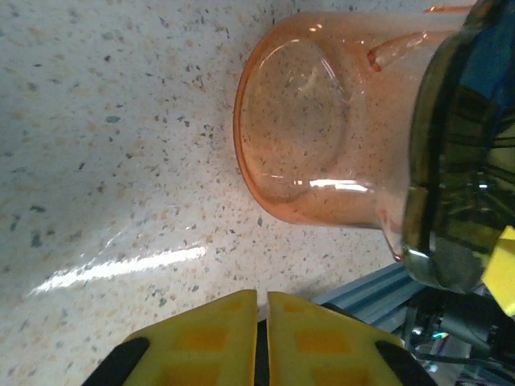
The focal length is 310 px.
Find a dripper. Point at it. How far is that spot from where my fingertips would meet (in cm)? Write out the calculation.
Where the fingertips would meet: pixel (261, 307), depth: about 9.3 cm
Dripper: pixel (463, 153), depth: about 8.0 cm
Ahead = object depth - fingertip depth = 8.0 - 9.3 = -1.3 cm
Right of the fingertips: about 5.1 cm
Down from the fingertips: about -4.4 cm
Distance = sqrt(ahead^2 + right^2 + down^2) = sqrt((-1.3)^2 + 5.1^2 + (-4.4)^2) = 6.9 cm
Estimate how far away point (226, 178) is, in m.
0.15
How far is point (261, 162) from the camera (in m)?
0.16
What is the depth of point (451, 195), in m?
0.08
